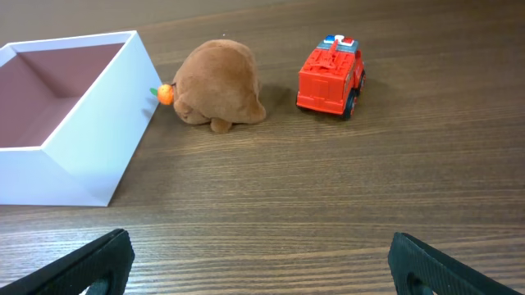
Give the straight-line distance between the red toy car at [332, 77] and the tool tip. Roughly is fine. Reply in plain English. Distance from the fingertips to the red toy car at [332, 77]: 0.20 meters.
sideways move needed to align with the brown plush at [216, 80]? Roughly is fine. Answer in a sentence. Compared with the fingertips, the brown plush at [216, 80] sits off to the side by 0.05 meters left.
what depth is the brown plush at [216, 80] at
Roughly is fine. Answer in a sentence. The estimated depth of the brown plush at [216, 80] from the camera is 0.27 meters.
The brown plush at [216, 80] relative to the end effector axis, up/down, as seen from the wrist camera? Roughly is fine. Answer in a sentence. In the gripper frame, the brown plush at [216, 80]'s up/down displacement from the approach line is 0.02 meters up.
